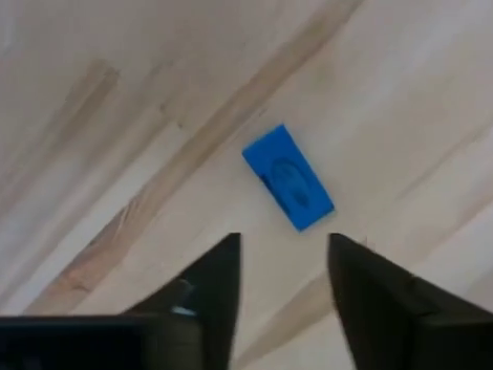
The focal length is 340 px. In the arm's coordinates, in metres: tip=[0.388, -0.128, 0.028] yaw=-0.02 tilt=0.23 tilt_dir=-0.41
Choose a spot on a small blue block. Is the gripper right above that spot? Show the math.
Small blue block: at (273, 156)
Spot straight below the gripper: (265, 198)
Error right in the image ≈ 0.003 m
Error up in the image ≈ 0.020 m
Image right, in the arm's axes = (cos(yaw), sin(yaw)) = (cos(-0.02), sin(-0.02)) = (1.000, -0.020)
Image up, in the arm's axes = (-sin(yaw), cos(yaw)) = (0.020, 1.000)
Move = error right × image right + error up × image up = 0.003 × (1.000, -0.020) + 0.020 × (0.020, 1.000) = (0.003, 0.020) m
Goal = tip + move = (0.388, -0.128) + (0.003, 0.020) = (0.391, -0.108) m
Distance to move = √(0.003² + 0.020²) = 0.02022 m
Lined up (within 0.02 m)? 0.02022 ≥ 0.02, so no
